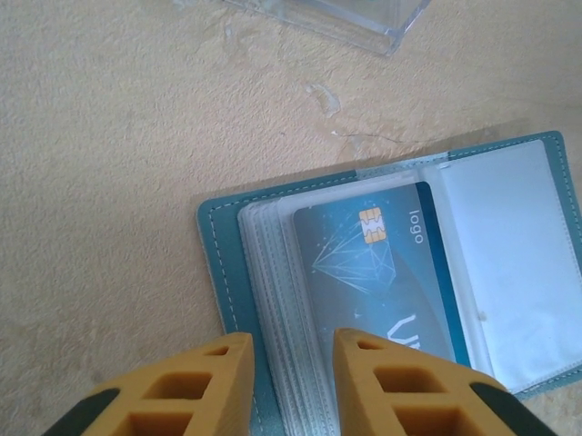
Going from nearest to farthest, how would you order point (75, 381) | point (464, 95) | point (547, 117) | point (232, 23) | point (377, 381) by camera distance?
point (377, 381) < point (75, 381) < point (232, 23) < point (464, 95) < point (547, 117)

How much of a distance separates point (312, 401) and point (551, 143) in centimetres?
14.4

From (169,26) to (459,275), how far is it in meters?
0.13

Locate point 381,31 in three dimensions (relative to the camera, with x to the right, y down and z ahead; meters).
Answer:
(0.038, -0.075, 0.143)

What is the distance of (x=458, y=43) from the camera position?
15.9 cm

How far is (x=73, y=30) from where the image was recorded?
0.10 metres

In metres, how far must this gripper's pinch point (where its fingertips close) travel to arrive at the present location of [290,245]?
0.03

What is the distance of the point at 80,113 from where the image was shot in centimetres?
10.2

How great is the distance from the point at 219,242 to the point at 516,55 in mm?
172

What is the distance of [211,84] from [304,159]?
0.132 ft

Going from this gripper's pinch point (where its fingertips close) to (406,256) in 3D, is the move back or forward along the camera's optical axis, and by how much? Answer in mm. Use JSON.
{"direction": "forward", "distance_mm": 27}

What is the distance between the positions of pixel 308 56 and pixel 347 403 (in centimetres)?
11.4

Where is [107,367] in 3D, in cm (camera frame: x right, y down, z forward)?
(-5.1, 4.3, 10.0)

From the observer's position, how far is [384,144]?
140 millimetres

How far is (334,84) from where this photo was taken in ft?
0.44

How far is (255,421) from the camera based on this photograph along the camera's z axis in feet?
0.36

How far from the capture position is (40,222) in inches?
3.81

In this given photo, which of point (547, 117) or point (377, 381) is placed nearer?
point (377, 381)

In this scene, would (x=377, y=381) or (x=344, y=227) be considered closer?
(x=377, y=381)

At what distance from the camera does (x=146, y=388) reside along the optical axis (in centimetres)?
6.6

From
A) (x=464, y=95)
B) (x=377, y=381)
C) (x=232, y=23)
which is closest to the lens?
(x=377, y=381)

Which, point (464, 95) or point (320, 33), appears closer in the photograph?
point (320, 33)

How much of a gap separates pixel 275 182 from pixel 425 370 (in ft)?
0.25

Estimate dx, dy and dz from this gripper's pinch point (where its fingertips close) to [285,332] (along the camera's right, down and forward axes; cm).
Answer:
(-0.2, 0.2, 1.5)

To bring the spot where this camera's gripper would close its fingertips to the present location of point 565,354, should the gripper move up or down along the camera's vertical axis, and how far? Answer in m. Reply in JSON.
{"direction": "down", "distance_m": 0.023}

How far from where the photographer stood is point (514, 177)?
14.6 centimetres

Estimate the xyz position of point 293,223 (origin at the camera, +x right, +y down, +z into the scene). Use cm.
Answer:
(0.2, 0.3, 11.0)
